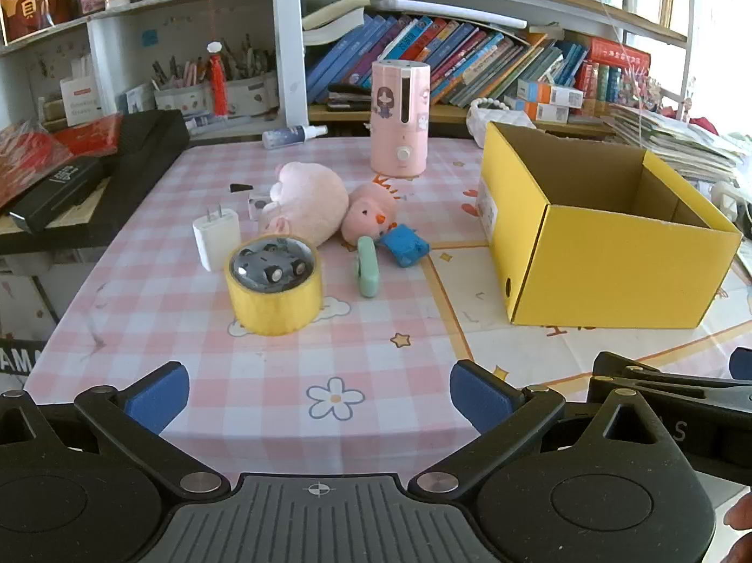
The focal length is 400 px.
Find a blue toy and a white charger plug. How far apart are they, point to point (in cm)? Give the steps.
Blue toy: at (404, 246), depth ≈ 38.9 cm
White charger plug: at (217, 236), depth ≈ 38.9 cm
Difference in the image plane ≈ 18.5 cm
Depth difference = 38.9 - 38.9 = 0.0 cm
Distance = √(difference in the image plane² + depth difference²) = √(18.5² + 0.0²) = 18.5 cm
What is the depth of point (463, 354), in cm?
30.3
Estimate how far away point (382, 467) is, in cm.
25.1
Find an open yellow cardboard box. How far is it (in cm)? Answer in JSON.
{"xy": [606, 267], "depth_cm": 27.1}
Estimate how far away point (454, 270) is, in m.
0.391
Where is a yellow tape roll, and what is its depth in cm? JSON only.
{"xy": [274, 299], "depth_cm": 31.2}
